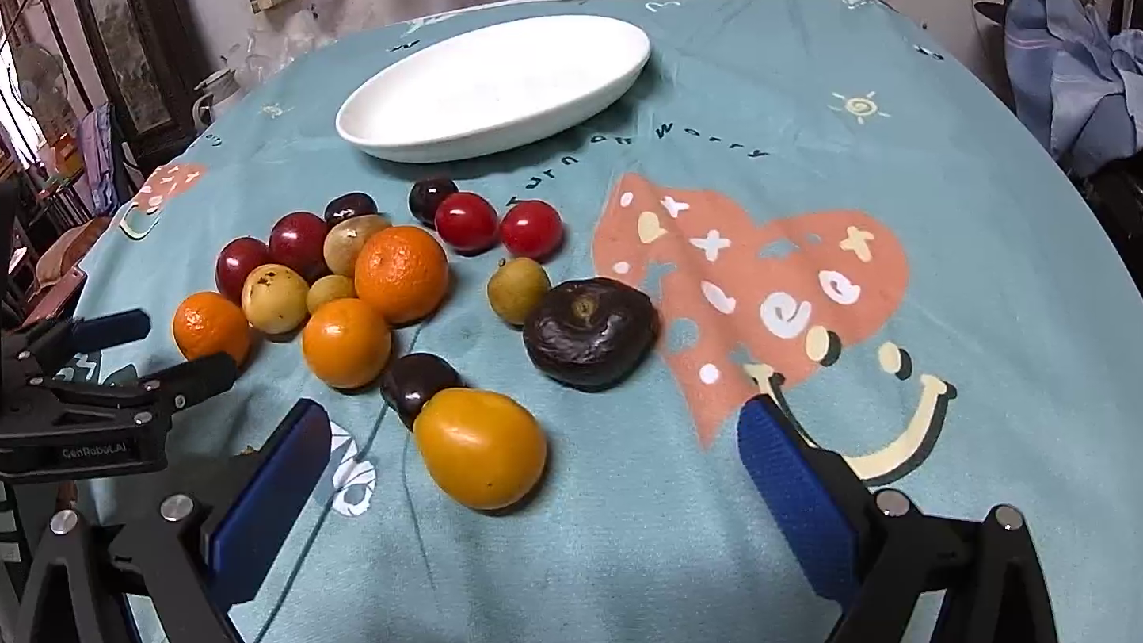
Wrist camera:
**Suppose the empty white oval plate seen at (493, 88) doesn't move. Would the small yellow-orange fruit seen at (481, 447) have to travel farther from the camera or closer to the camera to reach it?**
farther

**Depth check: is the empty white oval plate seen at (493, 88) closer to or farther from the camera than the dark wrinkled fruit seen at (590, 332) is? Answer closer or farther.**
farther

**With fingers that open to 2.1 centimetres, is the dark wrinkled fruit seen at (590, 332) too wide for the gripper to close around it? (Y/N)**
Y

